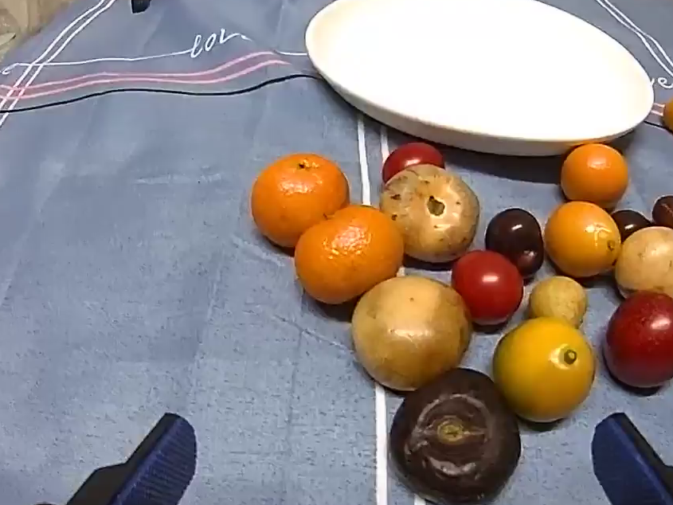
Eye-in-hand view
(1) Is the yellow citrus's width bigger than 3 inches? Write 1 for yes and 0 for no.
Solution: 0
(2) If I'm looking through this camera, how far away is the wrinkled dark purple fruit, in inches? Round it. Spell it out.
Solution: six inches
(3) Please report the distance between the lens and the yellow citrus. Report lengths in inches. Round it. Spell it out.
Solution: six inches
